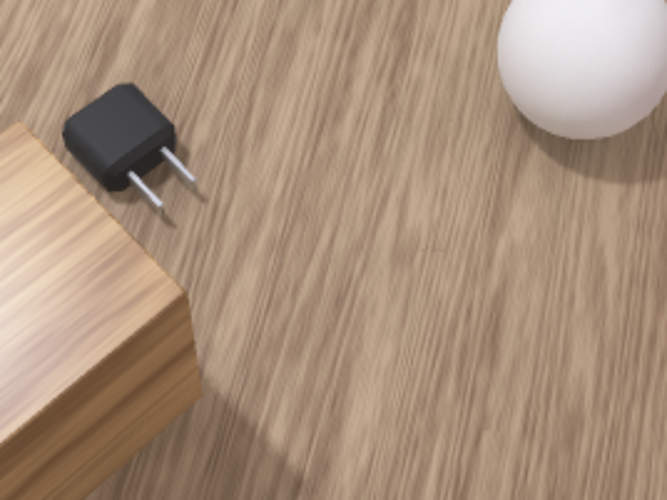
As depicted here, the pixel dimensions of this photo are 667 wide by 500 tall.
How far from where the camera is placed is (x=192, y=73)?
372mm

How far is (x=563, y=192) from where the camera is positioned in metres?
0.364

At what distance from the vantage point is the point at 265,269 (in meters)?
0.347

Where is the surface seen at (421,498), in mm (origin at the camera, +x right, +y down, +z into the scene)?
(25, 71, 322)

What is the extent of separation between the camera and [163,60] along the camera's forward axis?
0.373 meters

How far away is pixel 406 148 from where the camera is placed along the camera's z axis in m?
0.367

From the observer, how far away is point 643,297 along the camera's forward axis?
0.351 meters

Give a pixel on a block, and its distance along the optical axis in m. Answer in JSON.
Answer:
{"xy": [8, 332], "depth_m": 0.246}

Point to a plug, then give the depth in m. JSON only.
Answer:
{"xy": [123, 140], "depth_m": 0.342}

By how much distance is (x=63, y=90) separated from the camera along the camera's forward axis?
0.367 metres

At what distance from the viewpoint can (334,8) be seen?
38.6cm

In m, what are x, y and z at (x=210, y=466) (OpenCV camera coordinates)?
(-0.035, 0.061, 0.322)
